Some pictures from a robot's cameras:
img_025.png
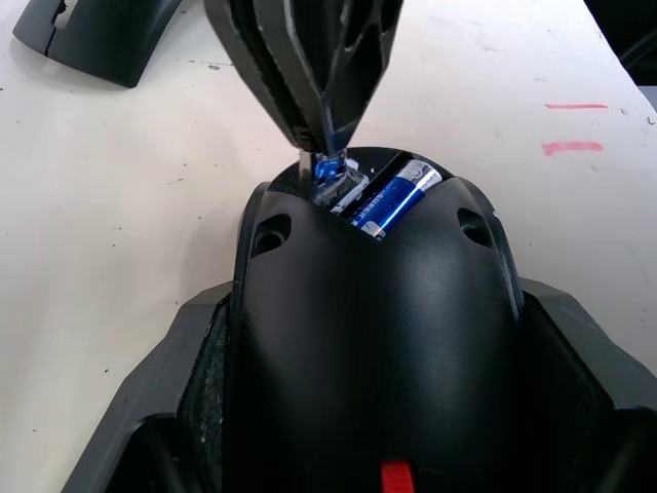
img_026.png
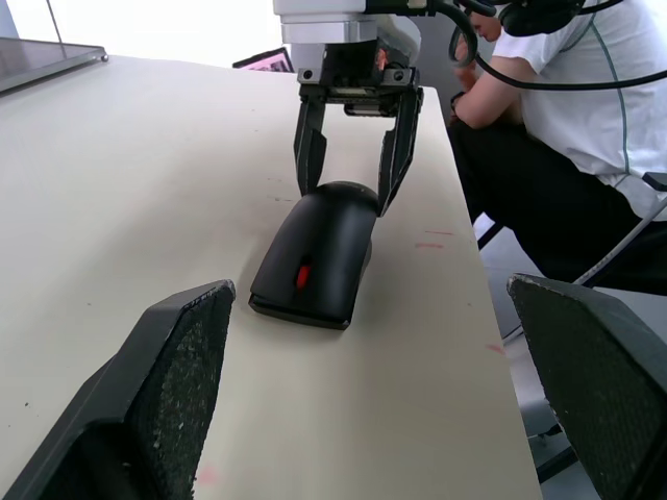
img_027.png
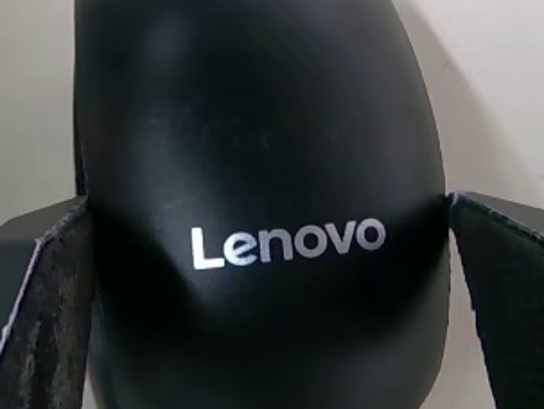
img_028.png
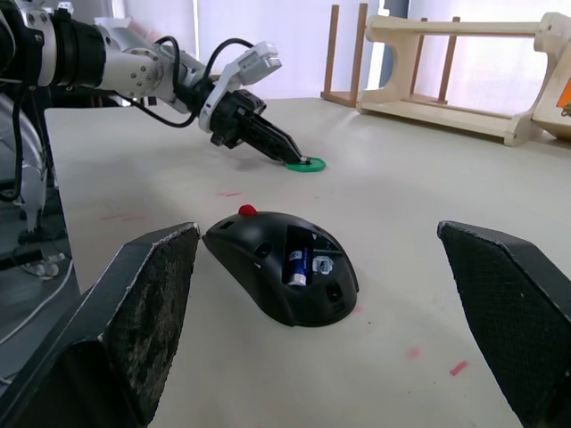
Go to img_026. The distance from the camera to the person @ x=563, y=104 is 848 millimetres.
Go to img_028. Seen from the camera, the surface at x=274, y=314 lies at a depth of 185 millimetres.
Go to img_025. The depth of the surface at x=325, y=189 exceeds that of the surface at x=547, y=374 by 21 millimetres.
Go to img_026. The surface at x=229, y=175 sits 374 millimetres from the camera.
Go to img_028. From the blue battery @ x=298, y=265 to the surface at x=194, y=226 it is 101 millimetres.
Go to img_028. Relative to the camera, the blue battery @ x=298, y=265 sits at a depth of 195 millimetres.
